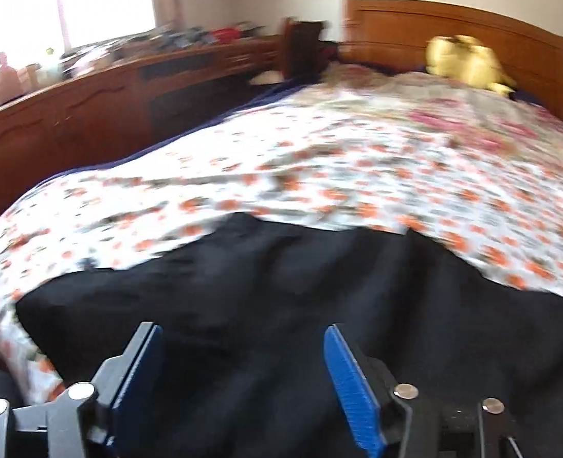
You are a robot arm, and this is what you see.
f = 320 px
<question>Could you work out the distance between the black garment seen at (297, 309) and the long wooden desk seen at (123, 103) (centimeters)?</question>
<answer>Around 111.5 cm.</answer>
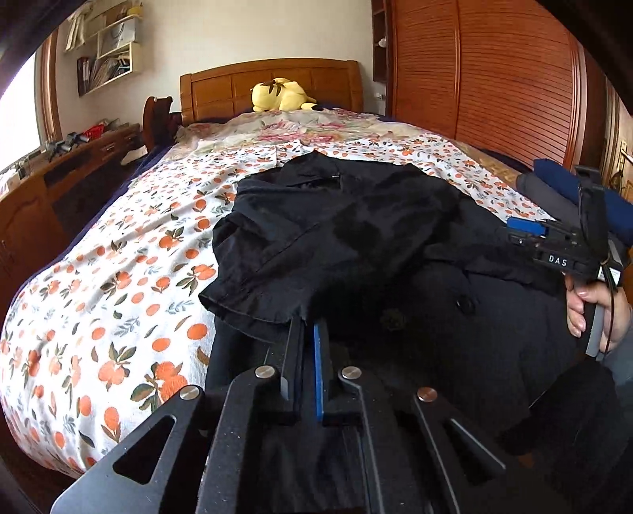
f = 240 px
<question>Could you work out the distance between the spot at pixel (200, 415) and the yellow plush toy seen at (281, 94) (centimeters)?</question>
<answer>Around 170.6 cm.</answer>
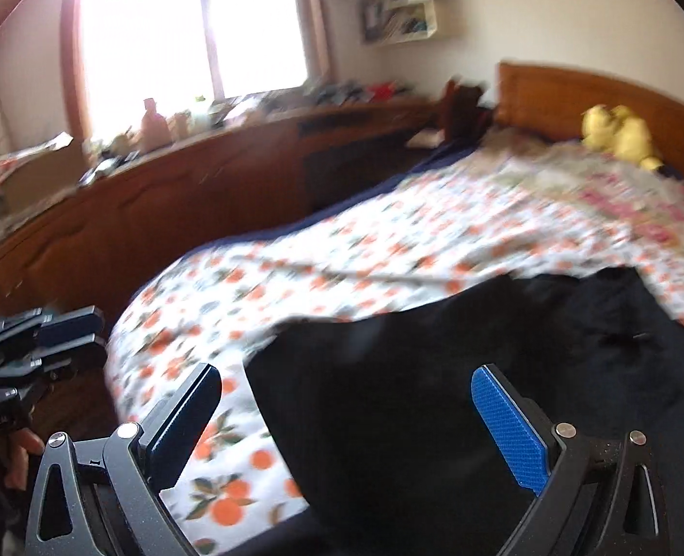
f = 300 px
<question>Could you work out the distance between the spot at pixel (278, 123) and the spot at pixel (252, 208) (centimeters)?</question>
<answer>Around 33.7 cm.</answer>
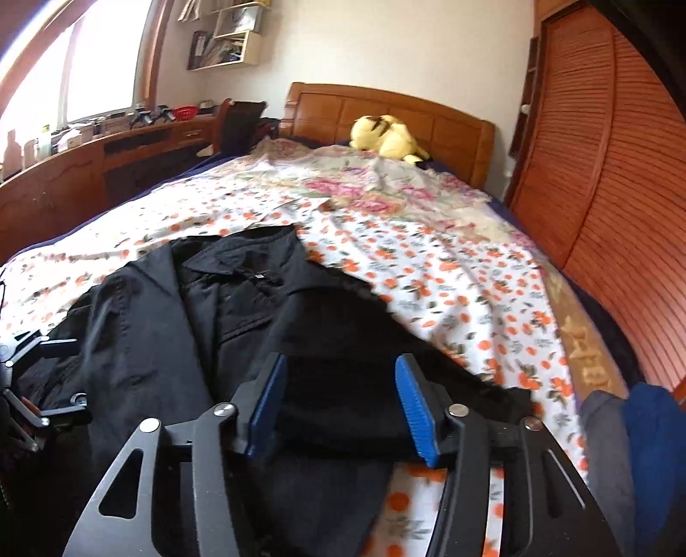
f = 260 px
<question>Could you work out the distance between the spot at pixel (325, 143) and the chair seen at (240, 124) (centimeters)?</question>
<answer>Around 60.0 cm.</answer>
